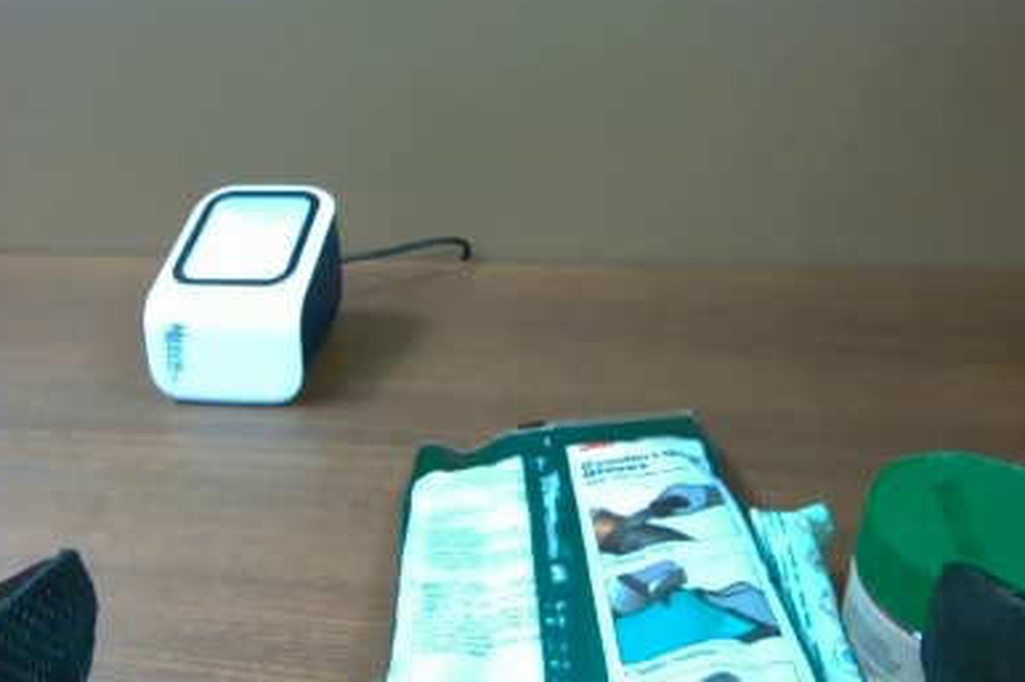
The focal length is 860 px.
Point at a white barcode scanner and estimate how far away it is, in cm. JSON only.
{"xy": [242, 301], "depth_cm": 45.9}
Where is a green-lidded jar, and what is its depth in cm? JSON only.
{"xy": [962, 505], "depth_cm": 25.8}
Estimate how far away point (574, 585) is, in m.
0.299
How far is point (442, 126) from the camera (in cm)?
60.7
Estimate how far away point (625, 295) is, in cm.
57.9
